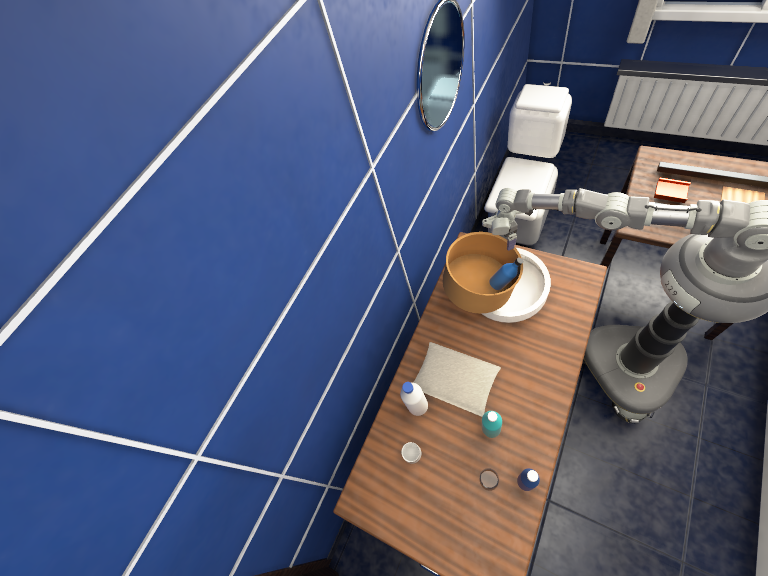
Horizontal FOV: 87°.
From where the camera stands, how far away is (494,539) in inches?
54.87

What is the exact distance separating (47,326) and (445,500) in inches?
53.31

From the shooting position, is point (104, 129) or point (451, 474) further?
point (451, 474)

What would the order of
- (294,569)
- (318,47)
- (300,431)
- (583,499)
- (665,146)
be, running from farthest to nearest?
1. (665,146)
2. (583,499)
3. (294,569)
4. (300,431)
5. (318,47)

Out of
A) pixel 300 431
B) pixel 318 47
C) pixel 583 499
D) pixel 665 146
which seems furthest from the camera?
pixel 665 146

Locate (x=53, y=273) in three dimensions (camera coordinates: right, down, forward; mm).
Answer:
(-488, -21, 593)

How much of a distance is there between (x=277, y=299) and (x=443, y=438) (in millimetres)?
912

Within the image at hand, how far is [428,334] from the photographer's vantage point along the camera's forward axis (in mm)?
1821

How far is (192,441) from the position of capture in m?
0.966

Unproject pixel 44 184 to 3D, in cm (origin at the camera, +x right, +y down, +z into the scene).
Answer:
(-47.2, -14.4, 55.8)

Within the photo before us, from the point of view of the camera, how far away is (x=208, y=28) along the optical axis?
70.7 centimetres

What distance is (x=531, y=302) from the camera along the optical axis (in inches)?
70.41

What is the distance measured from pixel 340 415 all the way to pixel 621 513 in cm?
151.5

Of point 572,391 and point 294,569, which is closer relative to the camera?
point 572,391

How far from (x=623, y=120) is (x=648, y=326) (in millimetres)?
1897

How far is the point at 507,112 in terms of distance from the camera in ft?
9.643

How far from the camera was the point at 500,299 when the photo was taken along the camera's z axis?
164.5 cm

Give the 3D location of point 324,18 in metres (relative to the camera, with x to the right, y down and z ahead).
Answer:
(-0.141, -0.640, 0.953)

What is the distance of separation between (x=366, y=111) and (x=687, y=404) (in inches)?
89.54

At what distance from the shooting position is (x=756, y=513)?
1901 mm

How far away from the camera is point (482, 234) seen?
5.705 feet

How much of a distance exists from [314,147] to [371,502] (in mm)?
1286

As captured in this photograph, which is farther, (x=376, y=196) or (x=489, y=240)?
(x=489, y=240)
